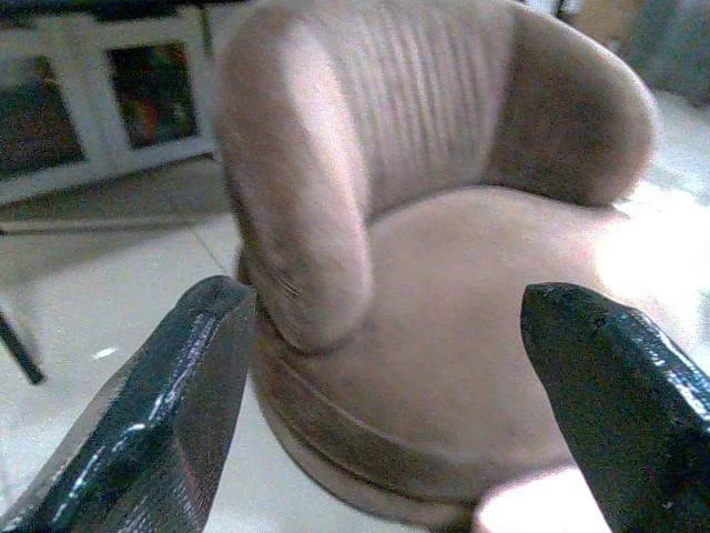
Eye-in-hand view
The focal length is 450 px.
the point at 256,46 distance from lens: 55.1 cm
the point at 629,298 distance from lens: 66.1 cm
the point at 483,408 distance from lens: 52.5 cm
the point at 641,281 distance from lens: 70.0 cm
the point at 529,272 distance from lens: 67.4 cm
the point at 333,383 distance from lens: 56.8 cm
